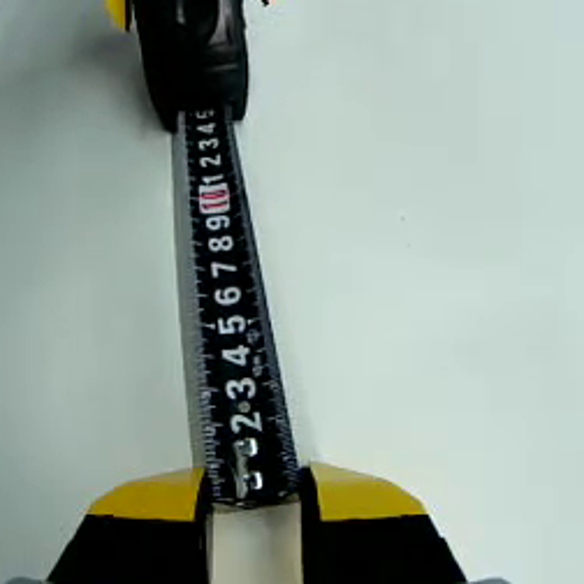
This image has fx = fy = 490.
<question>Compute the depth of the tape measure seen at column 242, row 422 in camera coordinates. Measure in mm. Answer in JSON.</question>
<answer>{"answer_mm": 119}</answer>
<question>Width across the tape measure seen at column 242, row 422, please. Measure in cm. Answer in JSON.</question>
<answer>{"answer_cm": 2.5}</answer>
